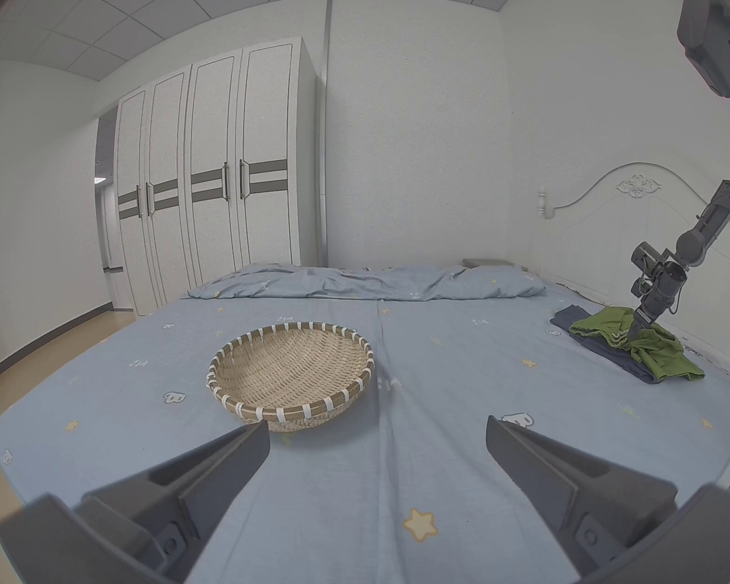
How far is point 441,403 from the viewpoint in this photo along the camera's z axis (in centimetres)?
36.0

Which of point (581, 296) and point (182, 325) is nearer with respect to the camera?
point (182, 325)

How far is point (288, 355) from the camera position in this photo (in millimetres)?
485

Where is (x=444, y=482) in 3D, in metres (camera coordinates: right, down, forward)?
(0.092, 0.224, 0.224)

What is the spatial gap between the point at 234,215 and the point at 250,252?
9.95 inches

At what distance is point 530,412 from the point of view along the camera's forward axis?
314 millimetres

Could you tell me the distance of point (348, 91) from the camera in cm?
157.6

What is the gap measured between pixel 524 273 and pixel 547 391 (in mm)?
865

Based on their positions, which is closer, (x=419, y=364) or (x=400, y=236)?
(x=419, y=364)

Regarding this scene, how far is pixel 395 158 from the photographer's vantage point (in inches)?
68.31

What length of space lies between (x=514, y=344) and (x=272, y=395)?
0.568 m

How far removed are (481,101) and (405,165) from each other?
888mm

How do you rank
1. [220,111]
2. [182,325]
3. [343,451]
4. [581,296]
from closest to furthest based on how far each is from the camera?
[343,451]
[182,325]
[581,296]
[220,111]

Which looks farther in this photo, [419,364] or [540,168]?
[540,168]

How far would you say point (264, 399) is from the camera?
1.194 feet

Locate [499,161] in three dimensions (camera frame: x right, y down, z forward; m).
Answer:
(1.108, -1.109, 1.696)

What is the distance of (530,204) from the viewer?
1431mm

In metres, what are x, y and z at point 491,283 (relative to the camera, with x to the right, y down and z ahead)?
(0.533, -0.040, 0.939)

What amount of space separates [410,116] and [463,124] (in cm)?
43.3

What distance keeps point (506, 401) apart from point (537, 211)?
4.991 ft

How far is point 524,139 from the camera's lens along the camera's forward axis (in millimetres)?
1419

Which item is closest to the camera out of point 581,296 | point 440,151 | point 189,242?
point 581,296

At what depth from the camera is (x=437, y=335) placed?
1.990 feet
